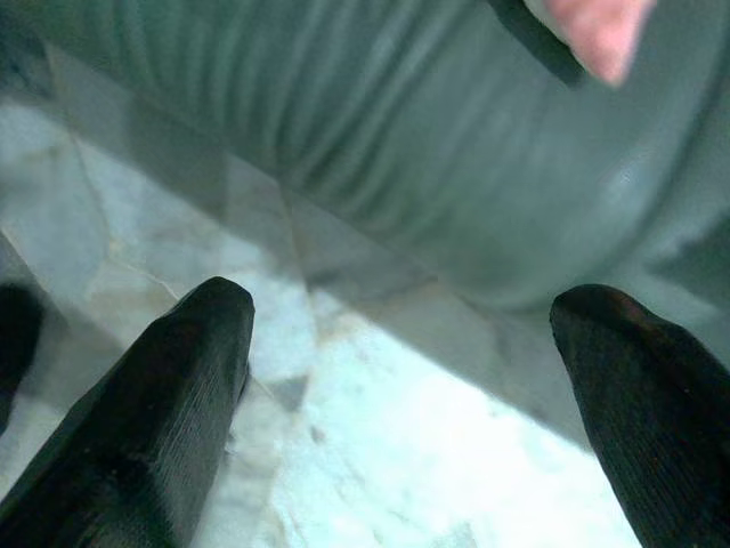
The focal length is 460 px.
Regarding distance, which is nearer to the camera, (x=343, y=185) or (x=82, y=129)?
(x=343, y=185)

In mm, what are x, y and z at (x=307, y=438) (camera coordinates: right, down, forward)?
(-78, 225, 624)

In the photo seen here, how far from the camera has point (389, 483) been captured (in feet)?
2.068

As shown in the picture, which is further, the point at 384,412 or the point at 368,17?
the point at 384,412

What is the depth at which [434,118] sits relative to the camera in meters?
0.225

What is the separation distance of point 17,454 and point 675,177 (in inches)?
29.77

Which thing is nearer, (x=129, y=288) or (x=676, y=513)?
(x=676, y=513)

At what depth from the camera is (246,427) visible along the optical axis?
2.028ft

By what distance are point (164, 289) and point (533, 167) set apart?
545 millimetres

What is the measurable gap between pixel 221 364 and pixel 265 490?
62.1 cm

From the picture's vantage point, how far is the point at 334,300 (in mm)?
615

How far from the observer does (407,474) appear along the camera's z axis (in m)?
0.629

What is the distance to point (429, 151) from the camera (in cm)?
23.5

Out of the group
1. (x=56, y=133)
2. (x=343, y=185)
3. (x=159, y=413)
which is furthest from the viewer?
(x=56, y=133)

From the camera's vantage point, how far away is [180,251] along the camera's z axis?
63.8cm

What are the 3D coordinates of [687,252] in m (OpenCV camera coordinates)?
(0.168, -0.011, 0.238)

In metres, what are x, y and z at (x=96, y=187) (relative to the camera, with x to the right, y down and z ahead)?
(-0.364, -0.116, 0.618)

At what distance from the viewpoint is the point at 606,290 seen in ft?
0.296

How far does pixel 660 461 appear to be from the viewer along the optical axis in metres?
0.066

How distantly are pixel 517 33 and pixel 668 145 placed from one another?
0.312 ft

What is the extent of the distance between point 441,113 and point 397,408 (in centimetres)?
48.1

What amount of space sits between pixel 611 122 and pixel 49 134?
0.676m

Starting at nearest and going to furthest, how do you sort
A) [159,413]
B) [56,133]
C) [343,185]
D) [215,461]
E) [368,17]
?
[159,413], [215,461], [368,17], [343,185], [56,133]
